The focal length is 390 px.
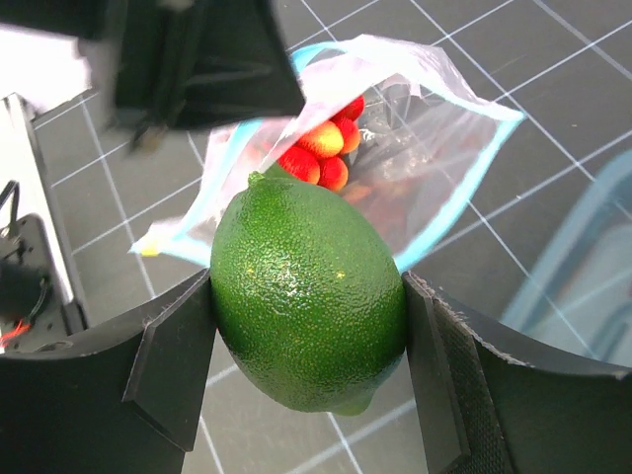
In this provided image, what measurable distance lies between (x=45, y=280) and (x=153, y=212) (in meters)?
0.134

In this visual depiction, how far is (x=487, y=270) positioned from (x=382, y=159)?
154 mm

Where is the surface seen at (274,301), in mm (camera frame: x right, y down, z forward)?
(-12, 19, 111)

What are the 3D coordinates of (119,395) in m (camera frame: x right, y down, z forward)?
(-0.038, 0.030, 0.073)

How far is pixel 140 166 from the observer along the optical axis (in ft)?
1.529

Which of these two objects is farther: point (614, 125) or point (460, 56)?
point (460, 56)

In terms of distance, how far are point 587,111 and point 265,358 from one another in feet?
1.422

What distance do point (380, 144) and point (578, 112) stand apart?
202mm

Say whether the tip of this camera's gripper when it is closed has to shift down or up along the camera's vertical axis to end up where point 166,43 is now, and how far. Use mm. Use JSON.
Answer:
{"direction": "up", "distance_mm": 72}

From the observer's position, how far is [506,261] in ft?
1.164

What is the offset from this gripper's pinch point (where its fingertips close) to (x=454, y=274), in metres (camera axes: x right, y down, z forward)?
(0.130, 0.017, 0.210)

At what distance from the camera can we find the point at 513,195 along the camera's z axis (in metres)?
0.374

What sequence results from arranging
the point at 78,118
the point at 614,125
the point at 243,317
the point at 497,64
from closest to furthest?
the point at 243,317, the point at 614,125, the point at 497,64, the point at 78,118

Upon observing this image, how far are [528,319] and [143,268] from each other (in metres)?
0.384

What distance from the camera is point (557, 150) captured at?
0.381 metres

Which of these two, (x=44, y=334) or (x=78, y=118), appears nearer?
(x=44, y=334)

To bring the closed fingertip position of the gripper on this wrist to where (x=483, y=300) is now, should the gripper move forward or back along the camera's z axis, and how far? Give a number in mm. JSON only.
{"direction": "forward", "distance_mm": 197}

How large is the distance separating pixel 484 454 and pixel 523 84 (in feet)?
1.433

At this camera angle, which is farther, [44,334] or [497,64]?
[497,64]

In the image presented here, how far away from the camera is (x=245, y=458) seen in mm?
337

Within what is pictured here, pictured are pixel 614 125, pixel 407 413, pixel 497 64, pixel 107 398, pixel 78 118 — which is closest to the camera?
pixel 107 398

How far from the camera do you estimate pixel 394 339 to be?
4.78 inches

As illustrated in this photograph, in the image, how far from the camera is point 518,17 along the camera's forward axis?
1.454 ft

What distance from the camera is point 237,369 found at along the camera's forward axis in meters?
0.365

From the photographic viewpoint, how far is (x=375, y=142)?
0.420m

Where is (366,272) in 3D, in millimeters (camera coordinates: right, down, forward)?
(15, 11, 118)

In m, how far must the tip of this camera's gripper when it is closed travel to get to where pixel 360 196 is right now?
0.265
